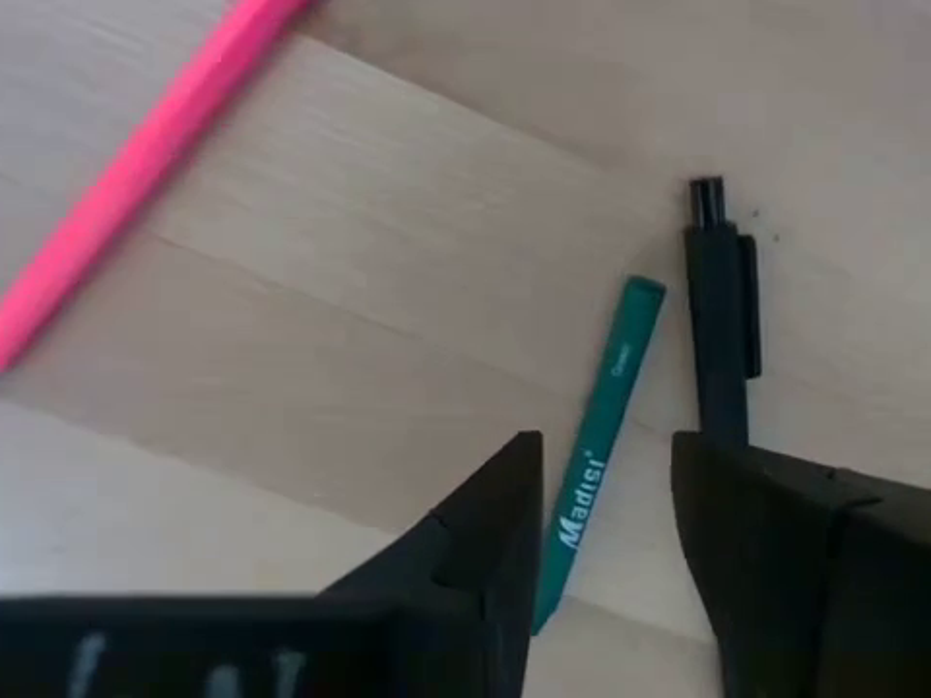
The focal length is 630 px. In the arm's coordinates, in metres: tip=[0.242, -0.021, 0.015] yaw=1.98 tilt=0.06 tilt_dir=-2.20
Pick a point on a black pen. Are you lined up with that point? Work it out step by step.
Black pen: pixel (724, 311)
Where the gripper would land: (611, 395)
Error right in the image: about 0.023 m
Error up in the image: about 0.020 m
Image right, in the arm's axes = (cos(yaw), sin(yaw)) = (cos(1.98), sin(1.98)) = (-0.398, 0.917)
Image up, in the arm's axes = (-sin(yaw), cos(yaw)) = (-0.917, -0.398)
Move = error right * image right + error up * image up = 0.023 * (-0.398, 0.917) + 0.020 * (-0.917, -0.398) = (-0.027, 0.013) m
Goal = tip + move = (0.242, -0.021) + (-0.027, 0.013) = (0.215, -0.008) m
Distance to move = sqrt((-0.027)^2 + 0.013^2) = 0.030 m
Lined up (within 0.02 m)? 0.030 >= 0.02, so no
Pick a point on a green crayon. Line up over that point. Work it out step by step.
Green crayon: pixel (590, 477)
Where the gripper would land: (611, 395)
Error right in the image: about -0.004 m
Error up in the image: about -0.019 m
Image right, in the arm's axes = (cos(yaw), sin(yaw)) = (cos(1.98), sin(1.98)) = (-0.398, 0.917)
Image up, in the arm's axes = (-sin(yaw), cos(yaw)) = (-0.917, -0.398)
Move = error right * image right + error up * image up = -0.004 * (-0.398, 0.917) + (-0.019) * (-0.917, -0.398) = (0.019, 0.004) m
Goal = tip + move = (0.242, -0.021) + (0.019, 0.004) = (0.261, -0.017) m
Distance to move = sqrt(0.019^2 + 0.004^2) = 0.019 m
Lined up before moving (within 0.02 m)? 0.019 < 0.02, so yes
